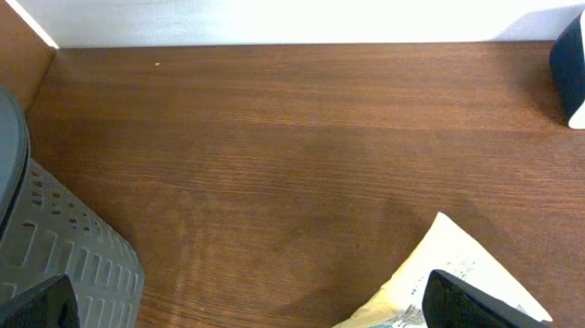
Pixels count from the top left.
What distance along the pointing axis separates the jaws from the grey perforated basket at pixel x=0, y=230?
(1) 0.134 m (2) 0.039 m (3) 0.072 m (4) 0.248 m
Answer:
3
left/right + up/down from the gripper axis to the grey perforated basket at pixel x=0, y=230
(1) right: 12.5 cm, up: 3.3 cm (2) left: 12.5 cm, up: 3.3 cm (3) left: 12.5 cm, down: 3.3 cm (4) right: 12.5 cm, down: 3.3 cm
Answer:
3
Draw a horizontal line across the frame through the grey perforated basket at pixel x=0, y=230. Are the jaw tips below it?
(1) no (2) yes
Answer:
2
